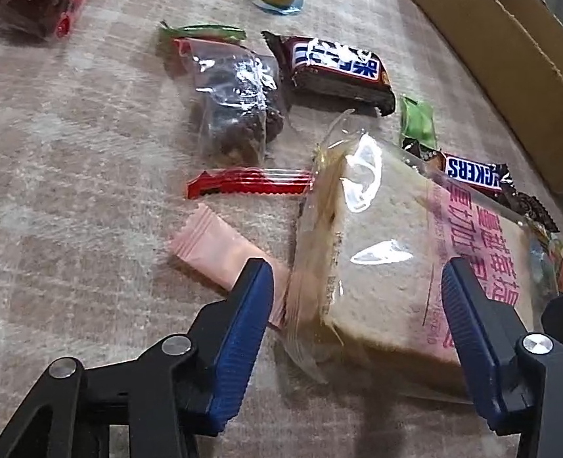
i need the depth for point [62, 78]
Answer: approx. 5.7 inches
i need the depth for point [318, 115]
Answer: approx. 7.7 inches
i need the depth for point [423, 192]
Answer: approx. 5.7 inches
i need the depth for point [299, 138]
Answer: approx. 7.2 inches
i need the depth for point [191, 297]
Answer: approx. 5.2 inches
